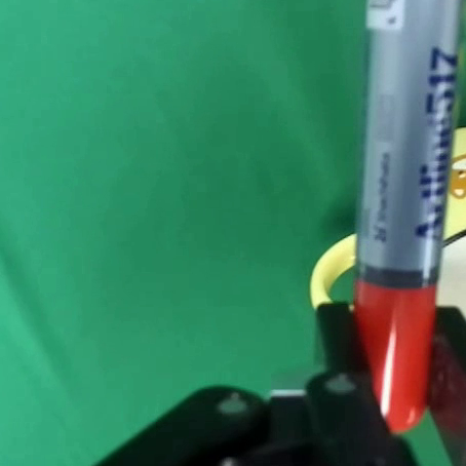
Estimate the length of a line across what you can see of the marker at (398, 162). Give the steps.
Physical span: about 1.6 cm
Endpoints: (362, 161), (451, 164)
Span in pixels = sqrt((451 - 362)^2 + (164 - 161)^2) = 89 px
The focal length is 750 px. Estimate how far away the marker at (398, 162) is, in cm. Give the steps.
Depth = focal length * physical span / span in pixels = 750 * 1.6 / 89 = 13.5 cm
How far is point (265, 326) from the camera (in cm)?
42.3
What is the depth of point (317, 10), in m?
0.31
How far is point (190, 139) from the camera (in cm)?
34.7
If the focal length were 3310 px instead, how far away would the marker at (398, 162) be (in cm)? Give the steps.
Depth = focal length * physical span / span in pixels = 3310 * 1.6 / 89 = 59.5 cm
